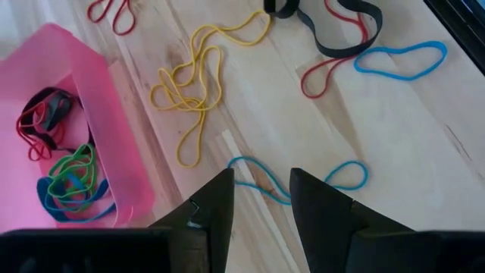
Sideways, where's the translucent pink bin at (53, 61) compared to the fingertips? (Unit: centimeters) 27.6 centimeters left or so.
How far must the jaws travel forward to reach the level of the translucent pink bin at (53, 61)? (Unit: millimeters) 256 millimeters ahead.
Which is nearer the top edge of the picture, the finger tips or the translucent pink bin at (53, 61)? The translucent pink bin at (53, 61) is closer to the top edge than the finger tips.
